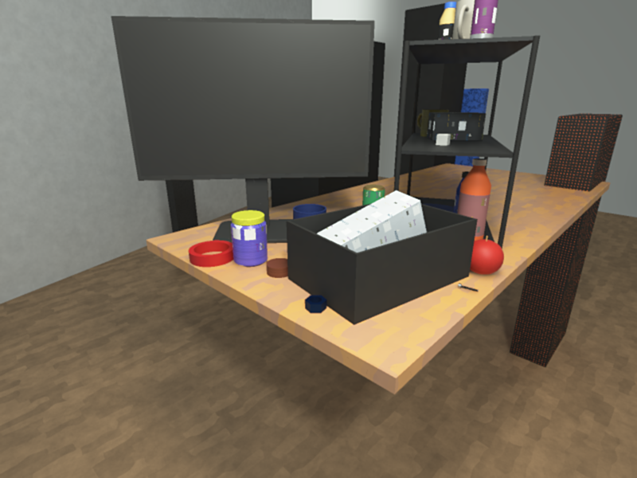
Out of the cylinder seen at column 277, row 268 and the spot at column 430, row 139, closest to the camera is the cylinder seen at column 277, row 268.
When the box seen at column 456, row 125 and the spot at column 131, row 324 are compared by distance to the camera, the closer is the box seen at column 456, row 125.
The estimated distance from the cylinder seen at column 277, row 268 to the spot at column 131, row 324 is one hundred sixty-seven centimetres.
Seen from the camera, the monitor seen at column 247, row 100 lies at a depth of eighty-nine centimetres.
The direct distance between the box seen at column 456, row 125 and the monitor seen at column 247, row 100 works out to fifty-six centimetres.
